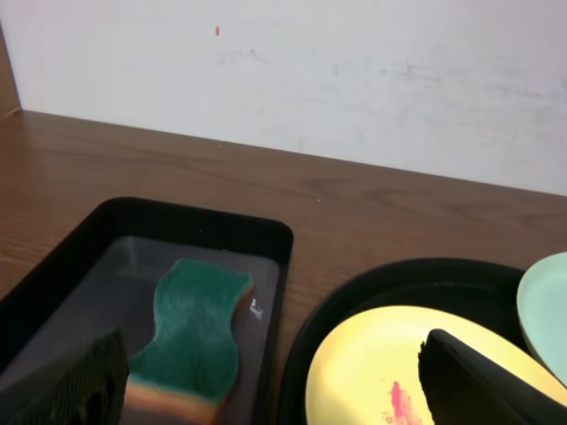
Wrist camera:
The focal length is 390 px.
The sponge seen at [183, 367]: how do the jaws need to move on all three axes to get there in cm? Expressed in the hand's own frame, the displacement to the sponge seen at [183, 367] is 5.6 centimeters left, 12.0 centimeters down and 10.1 centimeters forward.
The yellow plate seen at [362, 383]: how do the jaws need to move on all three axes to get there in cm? Expressed in the hand's own frame, the displacement to the yellow plate seen at [362, 383] is 6.2 centimeters right, 15.3 centimeters down and 11.7 centimeters forward.
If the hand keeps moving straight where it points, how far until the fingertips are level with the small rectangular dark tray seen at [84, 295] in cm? Along the gripper's pointing direction, the small rectangular dark tray seen at [84, 295] lies ahead of the fingertips by 18.6 centimeters.
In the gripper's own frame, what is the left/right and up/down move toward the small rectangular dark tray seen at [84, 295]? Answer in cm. Aligning the claw with the small rectangular dark tray seen at [84, 295] in the gripper's own frame takes 15.9 centimeters left and 13.1 centimeters down.
